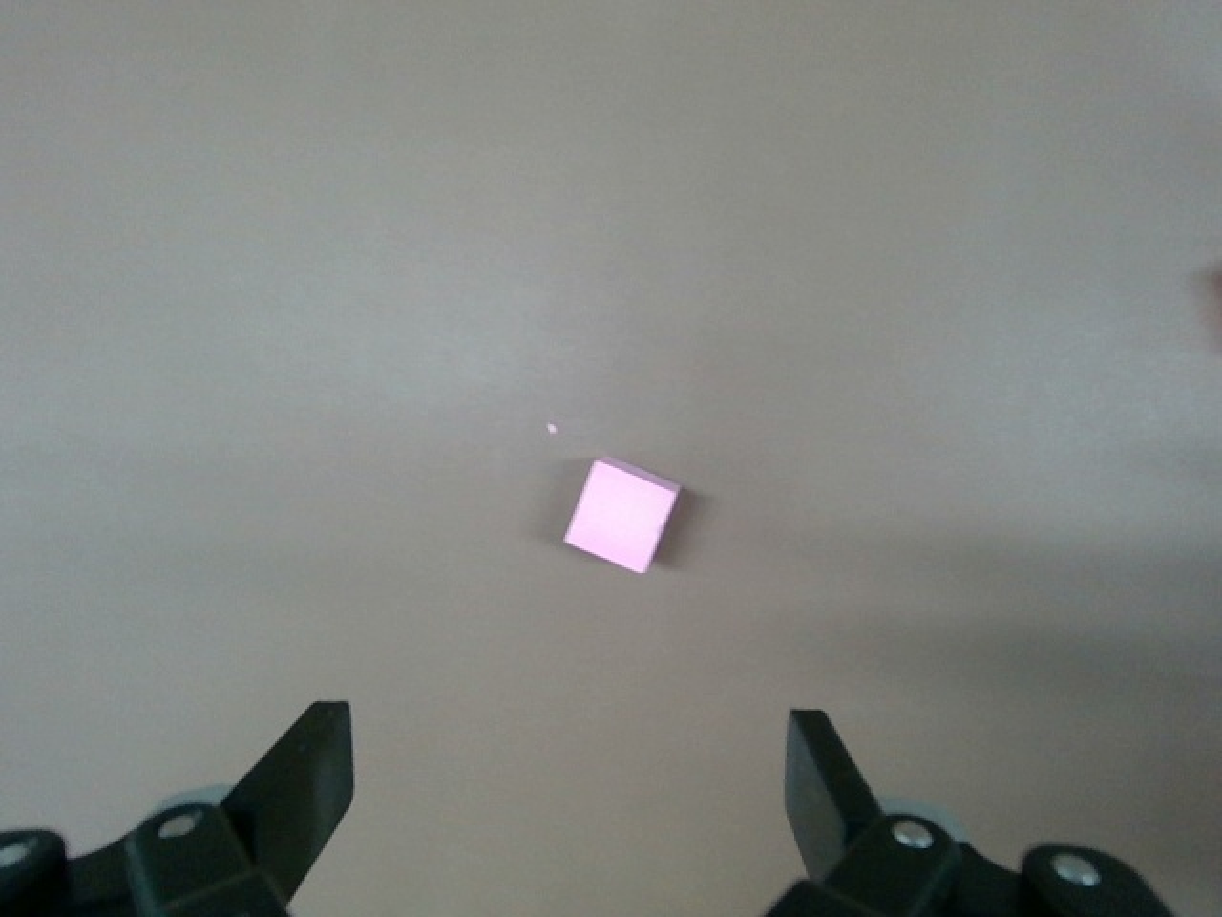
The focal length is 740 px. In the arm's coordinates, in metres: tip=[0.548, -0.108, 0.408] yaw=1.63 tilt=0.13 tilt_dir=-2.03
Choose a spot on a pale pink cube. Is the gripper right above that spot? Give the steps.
Pale pink cube: pixel (625, 514)
Where the gripper would land: (665, 533)
Gap right in the image ~ -0.024 m
Gap up in the image ~ 0.020 m
Image right, in the arm's axes = (cos(yaw), sin(yaw)) = (cos(1.63), sin(1.63)) = (-0.059, 0.998)
Image up, in the arm's axes = (-sin(yaw), cos(yaw)) = (-0.998, -0.059)
Move = gap right * image right + gap up * image up = -0.024 * (-0.059, 0.998) + 0.020 * (-0.998, -0.059) = (-0.019, -0.025) m
New position = tip + move = (0.548, -0.108) + (-0.019, -0.025) = (0.529, -0.133) m
Length of the move = sqrt((-0.019)**2 + (-0.025)**2) = 0.031 m
Lined up (within 0.02 m)? 0.031 >= 0.02, so no
